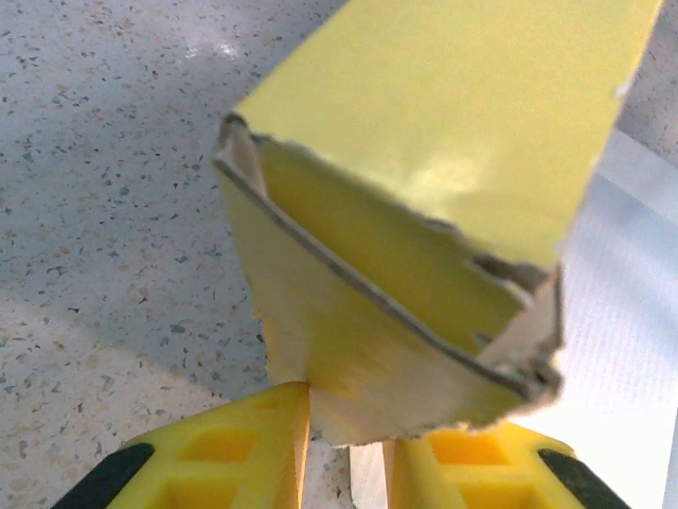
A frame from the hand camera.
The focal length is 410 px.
The camera sees the spot at (639, 375) at a depth of 0.195 meters.
Between the spot at (12, 178) and the spot at (105, 40), the lens is nearest to the spot at (12, 178).
The depth gap between the spot at (88, 180) and the farther spot at (602, 196) is 0.077 meters.
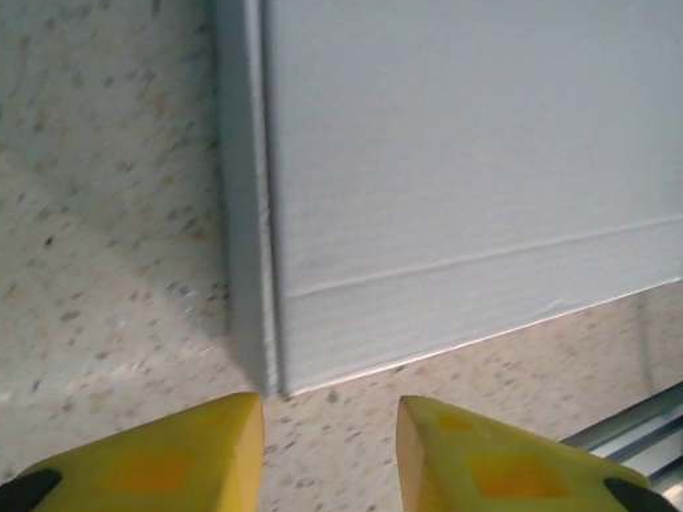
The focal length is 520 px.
The camera sees the spot at (57, 197) at a depth of 0.123 meters.
Between the spot at (575, 410) and the spot at (201, 185), the lens is nearest to the spot at (201, 185).
The depth gap between the spot at (438, 482) and the farther spot at (504, 97) is 0.086 meters.
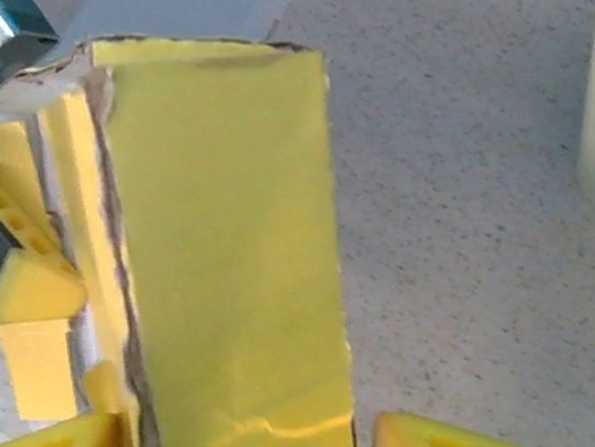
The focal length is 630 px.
The camera sees the spot at (73, 349) at a depth of 0.244 meters.
Between the spot at (7, 388) and the spot at (231, 322), the lens is nearest to the spot at (231, 322).
